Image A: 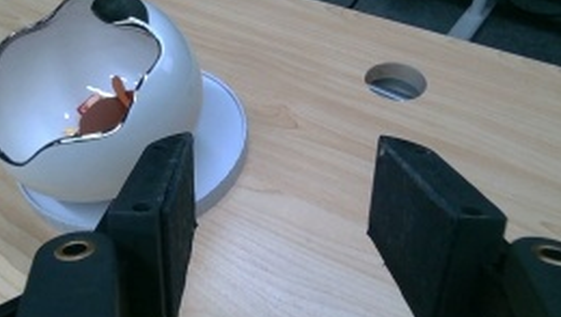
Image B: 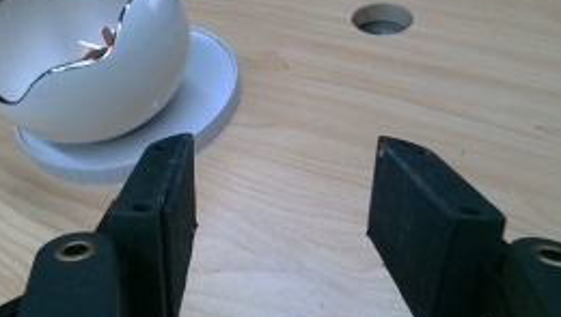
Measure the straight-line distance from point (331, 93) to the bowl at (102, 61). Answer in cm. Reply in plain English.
They're about 16.6 cm apart.
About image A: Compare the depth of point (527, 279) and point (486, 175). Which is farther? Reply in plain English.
Point (486, 175) lies farther out.
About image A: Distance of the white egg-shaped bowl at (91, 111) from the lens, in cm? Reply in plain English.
30.3 cm, roughly.
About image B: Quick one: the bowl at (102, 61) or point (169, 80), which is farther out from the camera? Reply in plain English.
I think point (169, 80).
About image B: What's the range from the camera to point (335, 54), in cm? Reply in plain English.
About 37.2 cm.
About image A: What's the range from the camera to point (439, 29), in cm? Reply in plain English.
156.9 cm.
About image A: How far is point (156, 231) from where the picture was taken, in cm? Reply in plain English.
That's 7.3 cm.
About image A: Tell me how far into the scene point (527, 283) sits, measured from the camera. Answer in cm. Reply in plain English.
Around 6.6 cm.
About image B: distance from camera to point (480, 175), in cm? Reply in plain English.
I'd say 28.2 cm.
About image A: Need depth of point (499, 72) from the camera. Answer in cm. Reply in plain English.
40.7 cm from the camera.
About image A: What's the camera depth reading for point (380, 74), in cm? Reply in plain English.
42.0 cm or so.
